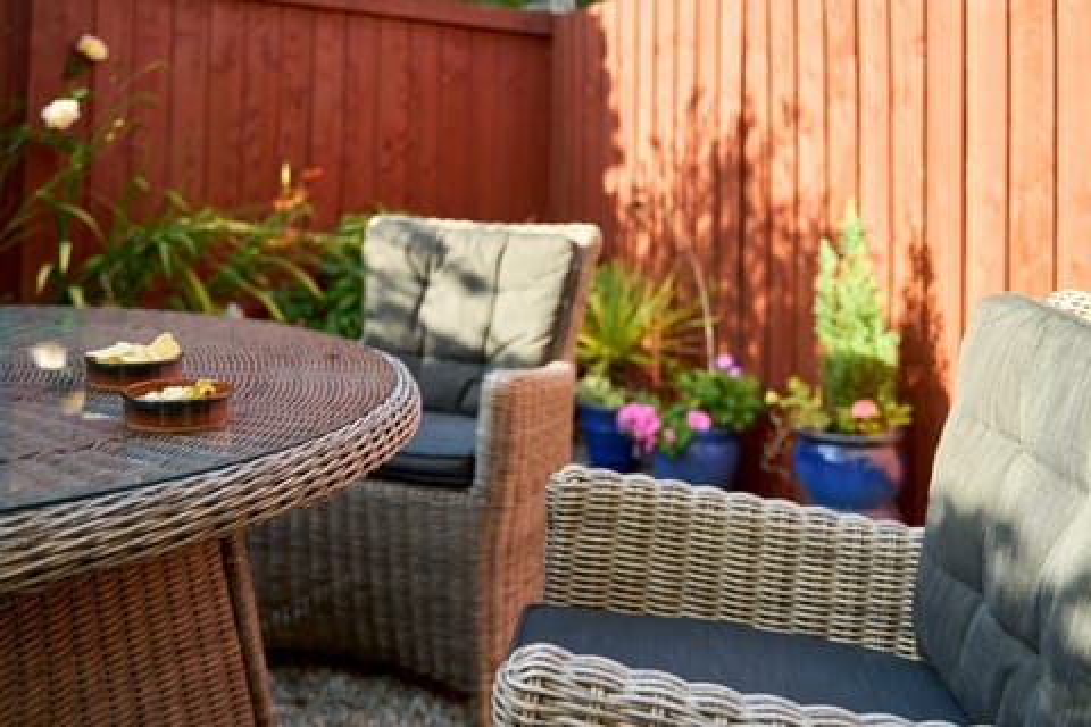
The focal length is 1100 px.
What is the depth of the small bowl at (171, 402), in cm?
119.6
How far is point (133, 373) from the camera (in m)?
1.425
